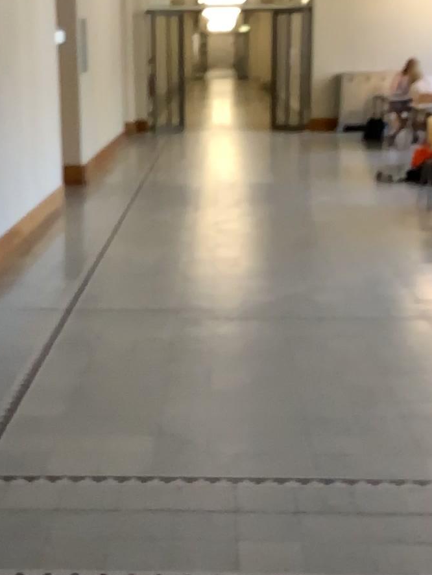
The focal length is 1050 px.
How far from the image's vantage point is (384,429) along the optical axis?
164 inches

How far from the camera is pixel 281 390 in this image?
4.61 metres

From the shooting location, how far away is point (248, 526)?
11.0 feet

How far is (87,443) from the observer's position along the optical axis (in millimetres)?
4009

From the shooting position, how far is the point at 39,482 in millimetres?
3654
